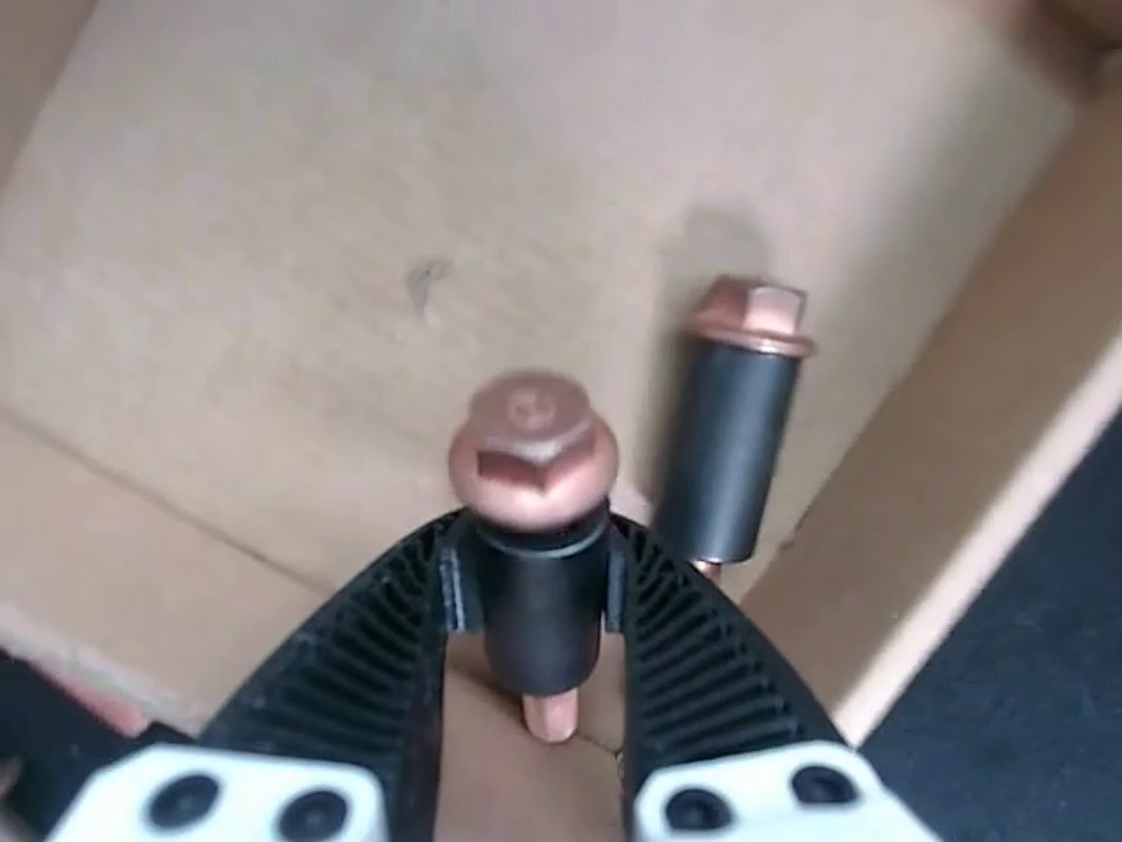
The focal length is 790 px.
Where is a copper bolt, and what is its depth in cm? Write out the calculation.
Location: (754, 314)
Opposite edges: (698, 300), (800, 326)
Apparent size = √((800 - 698)² + (326 - 300)²) = 105 px
Actual size ≈ 1.8 cm
Distance from the camera = focal length × actual size / apparent size = 790 × 1.8 / 105 = 13.5 cm
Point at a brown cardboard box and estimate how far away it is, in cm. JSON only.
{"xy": [239, 183], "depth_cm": 14.1}
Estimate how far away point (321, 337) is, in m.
0.146
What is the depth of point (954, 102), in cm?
13.6
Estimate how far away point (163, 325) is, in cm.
14.5
